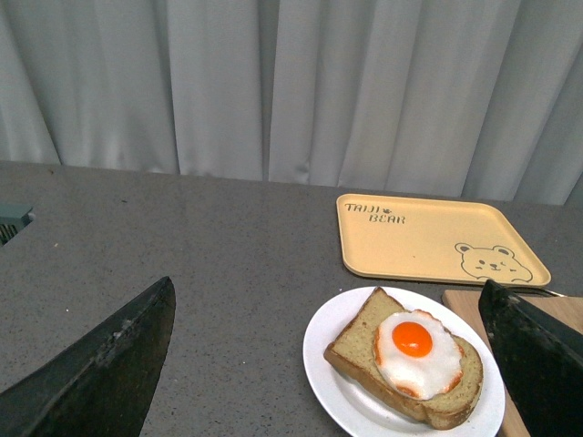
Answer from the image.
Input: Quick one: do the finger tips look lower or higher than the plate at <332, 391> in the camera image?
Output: In the camera image, the finger tips appear higher than the plate at <332, 391>.
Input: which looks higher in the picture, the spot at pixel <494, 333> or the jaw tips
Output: The jaw tips are higher in the picture.
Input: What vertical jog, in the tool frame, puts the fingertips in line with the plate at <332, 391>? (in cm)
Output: Move 24.1 cm down.
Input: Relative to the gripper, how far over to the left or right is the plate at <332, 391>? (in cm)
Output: Roughly 2.9 cm right for the plate at <332, 391>.
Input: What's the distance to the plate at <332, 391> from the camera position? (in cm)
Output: Somewhere near 34.2 cm.
